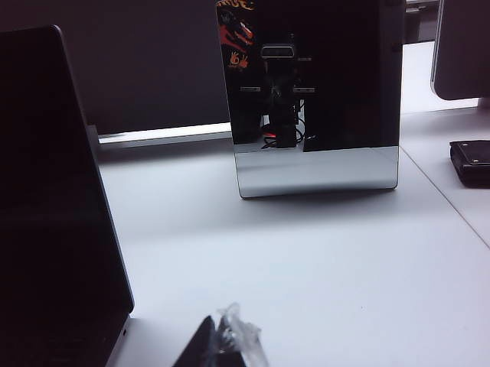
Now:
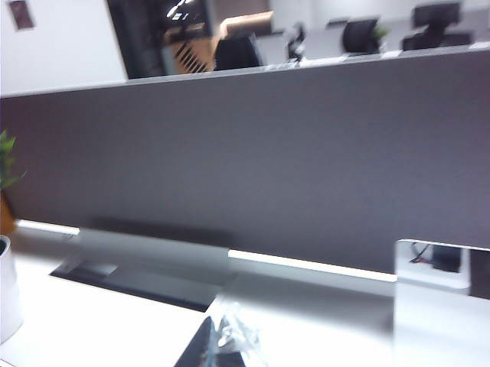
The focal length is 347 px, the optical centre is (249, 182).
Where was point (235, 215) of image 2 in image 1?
[96, 93]
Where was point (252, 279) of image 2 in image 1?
[123, 150]
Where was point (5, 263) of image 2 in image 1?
out of view
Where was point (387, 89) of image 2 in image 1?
out of view
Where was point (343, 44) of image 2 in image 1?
out of view
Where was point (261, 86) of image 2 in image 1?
out of view
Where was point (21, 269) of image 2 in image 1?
out of view
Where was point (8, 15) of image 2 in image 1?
out of view
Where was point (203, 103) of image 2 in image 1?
out of view
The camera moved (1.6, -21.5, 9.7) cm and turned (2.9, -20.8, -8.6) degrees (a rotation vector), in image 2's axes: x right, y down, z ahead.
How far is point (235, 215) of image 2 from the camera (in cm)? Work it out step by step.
Same point in image 1: (96, 93)
Lens distortion: small
Without the rotation = (96, 93) rotated by (-2.9, 20.8, 8.6) degrees = (243, 107)
Parallax in y = 107 - 215 = -108 px
Pixels from centre = 107 - 182 = -75 px
Depth = (focal length × move down - pixels from centre × move ahead) / parallax = (347 × (-21.5) - (-75) × 9.7) / (-108) = (-7460.5 - (-727.5)) / (-108) = -6733 / (-108) = 62.3 cm
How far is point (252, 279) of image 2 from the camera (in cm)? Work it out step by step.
Same point in image 1: (123, 150)
Lens distortion: small
Without the rotation = (123, 150) rotated by (-2.9, 20.8, 8.6) degrees = (258, 161)
Parallax in y = 161 - 279 = -118 px
Pixels from centre = 161 - 182 = -21 px
Depth = (focal length × move down - pixels from centre × move ahead) / parallax = (347 × (-21.5) - (-21) × 9.7) / (-118) = (-7460.5 - (-203.7)) / (-118) = -7256.8 / (-118) = 61.5 cm
